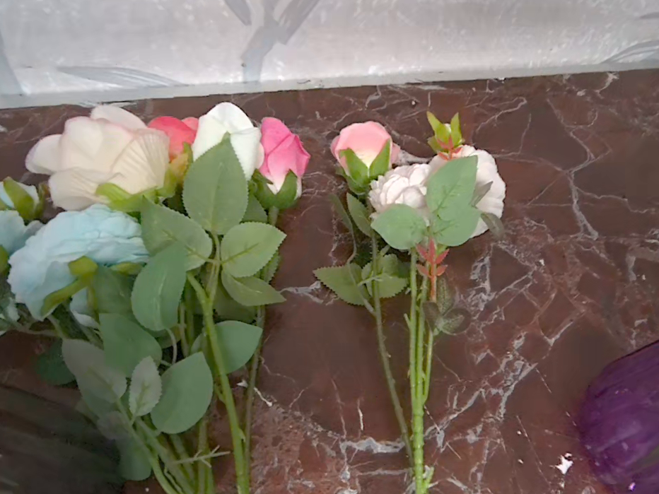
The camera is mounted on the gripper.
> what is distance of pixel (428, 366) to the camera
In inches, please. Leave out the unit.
12.9
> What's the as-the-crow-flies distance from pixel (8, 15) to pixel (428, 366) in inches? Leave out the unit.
17.0
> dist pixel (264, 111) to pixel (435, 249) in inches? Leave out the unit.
9.1
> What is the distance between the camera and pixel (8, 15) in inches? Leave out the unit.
18.4
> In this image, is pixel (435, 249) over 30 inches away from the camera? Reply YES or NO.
NO
